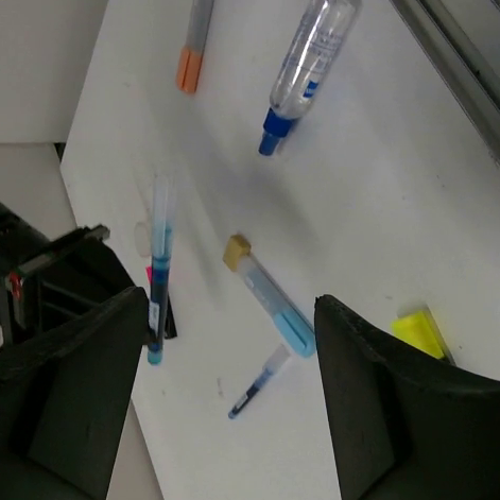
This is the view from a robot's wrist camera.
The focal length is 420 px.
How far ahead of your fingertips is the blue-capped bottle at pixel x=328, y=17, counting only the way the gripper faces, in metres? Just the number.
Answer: 0.226
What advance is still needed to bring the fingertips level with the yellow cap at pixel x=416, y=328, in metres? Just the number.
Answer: 0.057
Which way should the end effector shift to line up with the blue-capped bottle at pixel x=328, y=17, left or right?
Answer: right
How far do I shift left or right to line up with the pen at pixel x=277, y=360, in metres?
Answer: right 0.037
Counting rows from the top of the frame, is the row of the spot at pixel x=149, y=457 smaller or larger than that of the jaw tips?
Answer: larger
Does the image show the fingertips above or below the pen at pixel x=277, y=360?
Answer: above
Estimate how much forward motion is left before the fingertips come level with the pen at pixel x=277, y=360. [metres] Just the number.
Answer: 0.100
